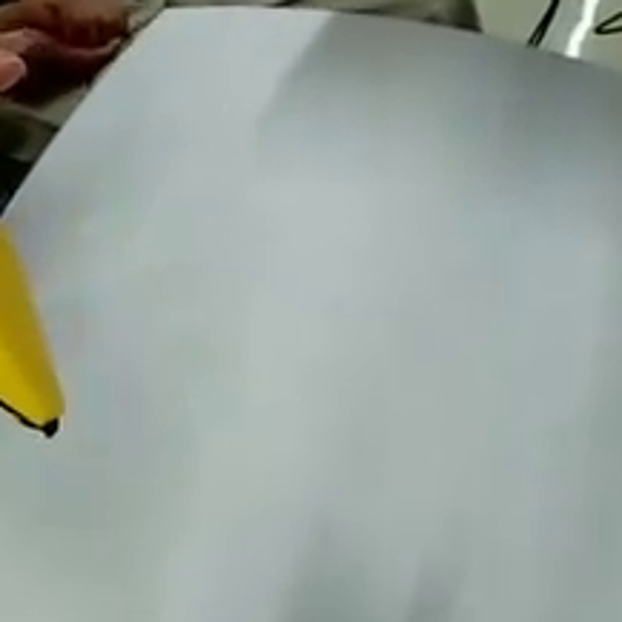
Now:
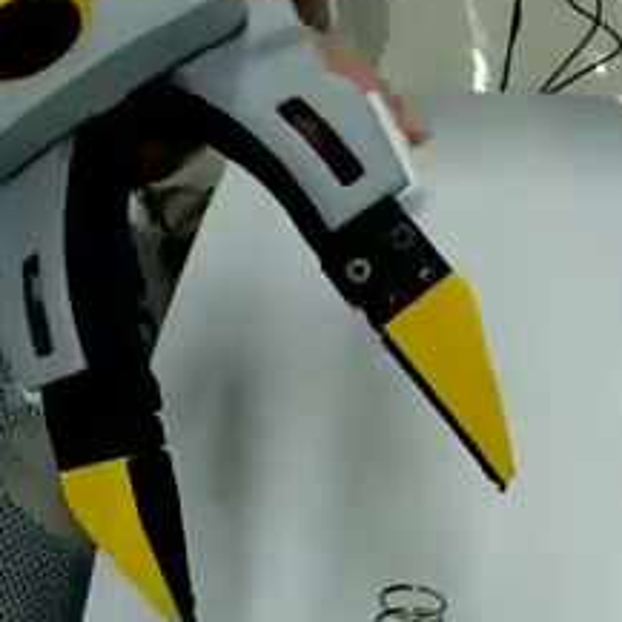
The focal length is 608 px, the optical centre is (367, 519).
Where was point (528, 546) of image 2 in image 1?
out of view
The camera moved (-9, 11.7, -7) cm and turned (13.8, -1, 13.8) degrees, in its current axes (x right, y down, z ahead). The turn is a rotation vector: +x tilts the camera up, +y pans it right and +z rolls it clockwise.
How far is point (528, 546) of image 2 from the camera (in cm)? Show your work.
In image 1: out of view, so can't triangulate
Depth by eye ~ 22.5 cm
